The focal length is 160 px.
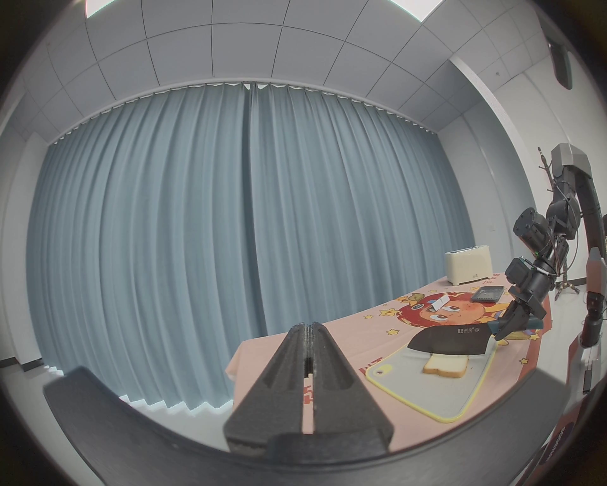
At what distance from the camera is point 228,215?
1009 mm

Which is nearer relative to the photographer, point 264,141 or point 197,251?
point 197,251

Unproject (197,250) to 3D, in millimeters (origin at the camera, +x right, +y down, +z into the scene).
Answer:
(-678, 51, 935)

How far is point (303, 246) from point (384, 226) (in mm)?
774

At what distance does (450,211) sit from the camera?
71.48 inches

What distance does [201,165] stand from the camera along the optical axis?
3.304 ft

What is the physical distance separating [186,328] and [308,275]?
89.6cm

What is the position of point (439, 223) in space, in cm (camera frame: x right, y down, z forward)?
(167.3, -22.9, 167.3)

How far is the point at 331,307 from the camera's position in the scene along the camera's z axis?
1.12 meters

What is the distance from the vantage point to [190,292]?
2.894ft

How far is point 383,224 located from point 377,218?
0.11 metres

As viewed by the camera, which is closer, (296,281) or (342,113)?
(296,281)

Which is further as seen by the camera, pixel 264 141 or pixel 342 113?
pixel 342 113

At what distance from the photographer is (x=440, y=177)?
1914 mm

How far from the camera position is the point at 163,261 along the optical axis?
865mm

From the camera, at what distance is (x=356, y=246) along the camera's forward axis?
4.122ft

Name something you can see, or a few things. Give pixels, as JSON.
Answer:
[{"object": "knife", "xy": [452, 338]}, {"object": "bread slice", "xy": [447, 364]}]

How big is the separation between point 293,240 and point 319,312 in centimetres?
53.3
